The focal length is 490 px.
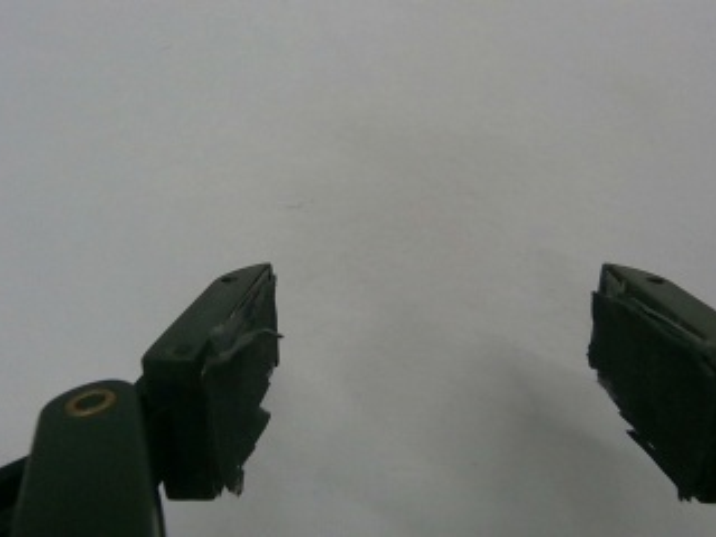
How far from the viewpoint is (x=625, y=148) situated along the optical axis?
0.154m

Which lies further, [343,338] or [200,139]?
[200,139]

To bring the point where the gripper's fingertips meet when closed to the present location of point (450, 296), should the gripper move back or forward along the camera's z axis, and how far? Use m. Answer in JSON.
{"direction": "forward", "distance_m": 0.023}

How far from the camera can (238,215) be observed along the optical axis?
151 millimetres

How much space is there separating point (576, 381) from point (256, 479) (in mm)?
82

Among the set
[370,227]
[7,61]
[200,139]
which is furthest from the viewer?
[7,61]

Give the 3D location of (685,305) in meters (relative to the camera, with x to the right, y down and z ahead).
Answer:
(0.052, 0.006, 0.073)

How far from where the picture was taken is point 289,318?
135 mm

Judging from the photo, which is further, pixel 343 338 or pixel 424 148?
pixel 424 148

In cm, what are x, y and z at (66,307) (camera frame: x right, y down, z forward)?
(-8.1, 1.1, 14.1)

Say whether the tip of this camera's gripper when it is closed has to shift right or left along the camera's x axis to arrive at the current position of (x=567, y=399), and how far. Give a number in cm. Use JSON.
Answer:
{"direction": "right", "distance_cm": 3.6}

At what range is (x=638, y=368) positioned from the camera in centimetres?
7.8

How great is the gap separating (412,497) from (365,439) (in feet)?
0.056

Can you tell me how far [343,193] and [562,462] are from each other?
9.6 cm

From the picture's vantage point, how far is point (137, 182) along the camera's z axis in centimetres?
16.0

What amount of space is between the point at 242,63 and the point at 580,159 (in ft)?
0.410

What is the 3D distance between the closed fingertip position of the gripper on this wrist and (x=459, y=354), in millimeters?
24

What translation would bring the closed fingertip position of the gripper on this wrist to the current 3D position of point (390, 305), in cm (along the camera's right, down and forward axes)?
(-0.8, 0.4, 2.3)

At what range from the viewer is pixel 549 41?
0.586 ft

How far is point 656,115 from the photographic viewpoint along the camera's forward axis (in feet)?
0.525

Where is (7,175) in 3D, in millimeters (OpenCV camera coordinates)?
(-113, -30, 165)

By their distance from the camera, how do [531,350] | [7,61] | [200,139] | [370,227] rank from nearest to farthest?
[531,350] → [370,227] → [200,139] → [7,61]

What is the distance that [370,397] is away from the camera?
4.84 inches

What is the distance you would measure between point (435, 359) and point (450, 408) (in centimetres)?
1.3

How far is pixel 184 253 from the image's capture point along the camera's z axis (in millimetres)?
147

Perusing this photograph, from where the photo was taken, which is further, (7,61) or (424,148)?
(7,61)

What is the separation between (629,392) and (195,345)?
0.236ft
